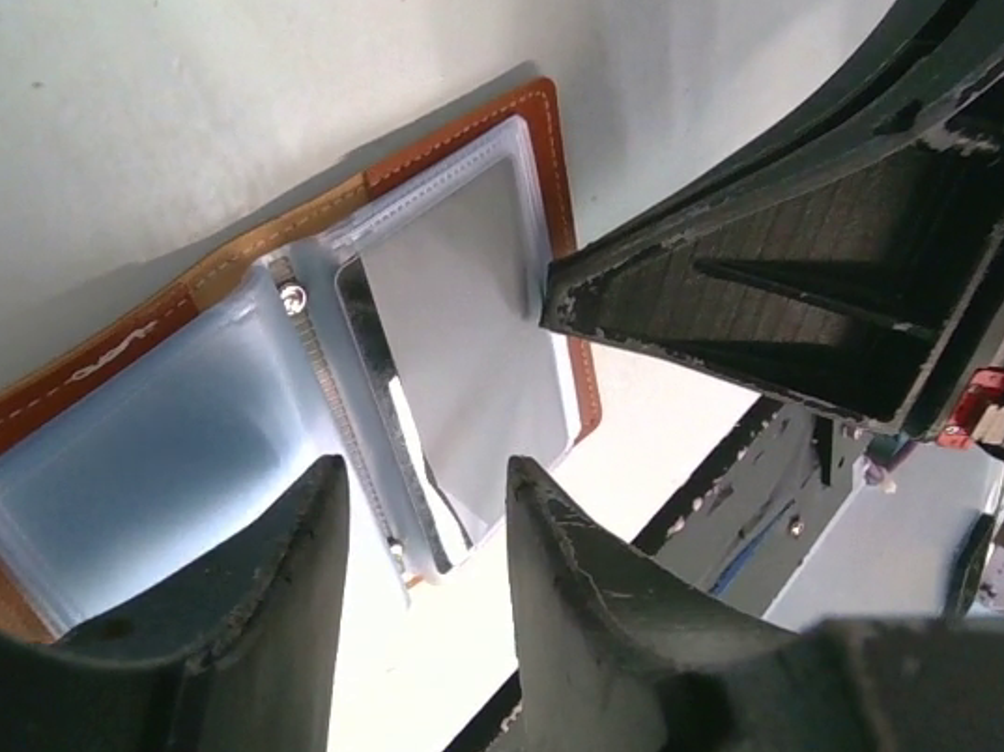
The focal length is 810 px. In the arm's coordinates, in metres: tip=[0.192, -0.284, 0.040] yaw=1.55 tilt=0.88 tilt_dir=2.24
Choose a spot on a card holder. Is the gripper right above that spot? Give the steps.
Card holder: pixel (30, 519)
Going straight down, the gripper lands at: (333, 426)
Error right in the picture ≈ -0.059 m
Error up in the picture ≈ 0.000 m
Picture right, in the arm's axes = (cos(yaw), sin(yaw)) = (cos(1.55), sin(1.55)) = (0.021, 1.000)
Picture up, in the arm's axes = (-sin(yaw), cos(yaw)) = (-1.000, 0.021)
Move = error right * picture right + error up * picture up = -0.059 * (0.021, 1.000) + 0.000 * (-1.000, 0.021) = (-0.001, -0.059) m
Target = tip + move = (0.192, -0.284) + (-0.001, -0.059) = (0.191, -0.343) m
Distance to move = sqrt((-0.001)^2 + (-0.059)^2) = 0.059 m
Lined up (within 0.02 m)? 0.059 >= 0.02, so no
